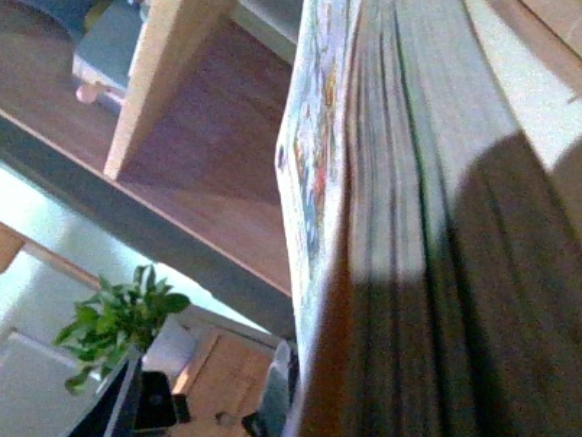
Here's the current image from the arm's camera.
Prompt: Taking depth into account, what's the distance between pixel (167,217) and pixel (225,183)? (in centimeters) Format: JSON
Response: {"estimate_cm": 9.8}

Prompt: Depth of pixel (338,389) from the viewer? (in centimeters) Format: JSON
Response: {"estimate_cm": 7.4}

Prompt: Is pixel (501,2) less than 10 cm from the camera? Format: JSON
Response: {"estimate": false}

Prompt: Pixel (99,400) from pixel (338,389), distance? (in centimeters) Format: JSON
Response: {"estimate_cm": 24.5}

